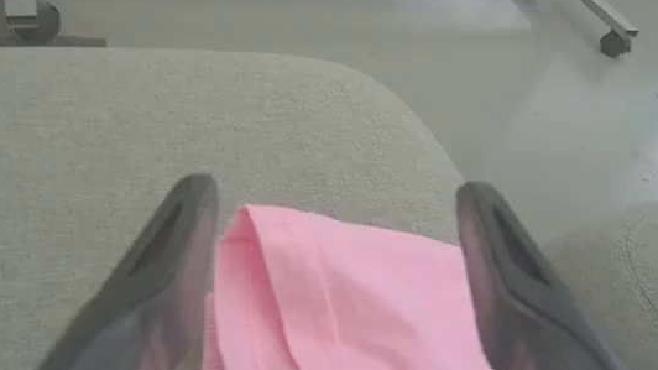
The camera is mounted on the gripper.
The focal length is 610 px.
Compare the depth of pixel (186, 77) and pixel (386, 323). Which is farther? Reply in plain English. Comparing pixel (386, 323) and pixel (186, 77), the more distant object is pixel (186, 77).
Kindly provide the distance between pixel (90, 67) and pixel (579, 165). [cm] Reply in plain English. The vector from pixel (90, 67) to pixel (579, 165) has a length of 83.5 centimeters.
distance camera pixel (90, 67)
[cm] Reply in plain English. Measured from the camera, pixel (90, 67) is 33.6 centimeters away.
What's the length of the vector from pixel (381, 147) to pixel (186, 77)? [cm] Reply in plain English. In the real scene, pixel (381, 147) and pixel (186, 77) are separated by 12.3 centimeters, point to point.
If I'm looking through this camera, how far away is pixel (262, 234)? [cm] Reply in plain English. The range from the camera to pixel (262, 234) is 20.7 centimeters.
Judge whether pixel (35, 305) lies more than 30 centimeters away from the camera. No
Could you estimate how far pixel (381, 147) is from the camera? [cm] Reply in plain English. The camera sees pixel (381, 147) at a depth of 36.4 centimeters.
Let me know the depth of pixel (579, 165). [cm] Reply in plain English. The z-distance from the camera to pixel (579, 165) is 97.9 centimeters.
